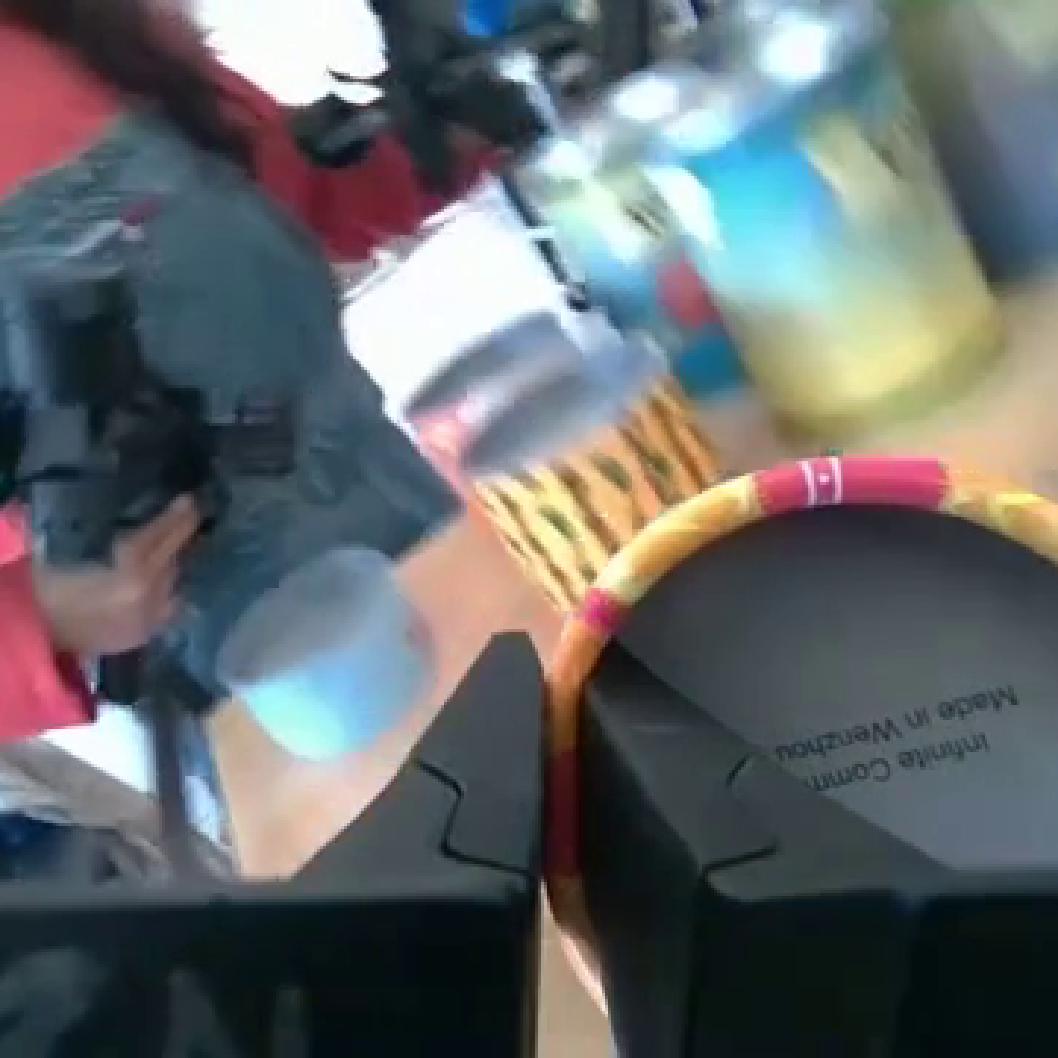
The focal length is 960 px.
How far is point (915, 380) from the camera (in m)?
0.26
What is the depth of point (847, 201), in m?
0.24
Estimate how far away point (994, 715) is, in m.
0.10
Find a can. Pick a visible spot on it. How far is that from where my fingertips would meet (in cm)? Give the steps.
Where the fingertips would meet: pixel (562, 682), depth ≈ 10.9 cm
Can: pixel (792, 171), depth ≈ 23.3 cm
Forward = object depth - fingertip depth = 23.3 - 10.9 = 12.4 cm
Right of the fingertips ≈ 6.9 cm
Down from the fingertips ≈ -10.4 cm
Distance = sqrt(forward^2 + right^2 + down^2) = sqrt(12.4^2 + 6.9^2 + (-10.4)^2) = 17.6 cm
